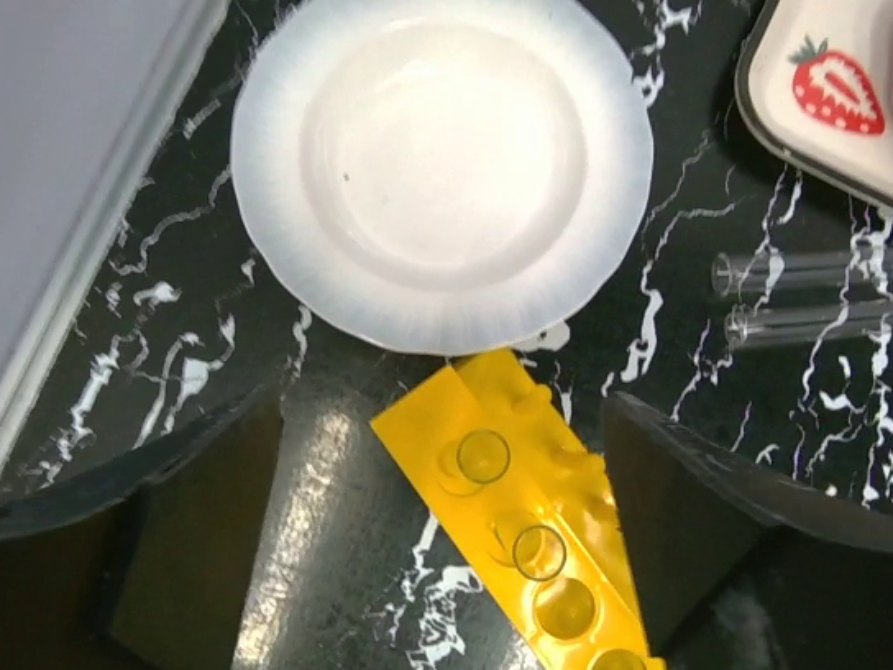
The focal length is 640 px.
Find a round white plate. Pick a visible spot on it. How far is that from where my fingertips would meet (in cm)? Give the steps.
Where the fingertips would meet: at (443, 404), depth ≈ 14.9 cm
Round white plate: at (444, 146), depth ≈ 34.6 cm
Forward = object depth − fingertip depth = 34.6 − 14.9 = 19.7 cm
Right of the fingertips ≈ -0.2 cm
Down from the fingertips ≈ -11.4 cm
Total distance = √(forward² + right² + down²) = √(19.7² + (-0.2)² + (-11.4)²) = 22.8 cm
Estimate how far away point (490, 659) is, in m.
0.315
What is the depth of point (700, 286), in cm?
34.9
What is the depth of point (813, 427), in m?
0.338
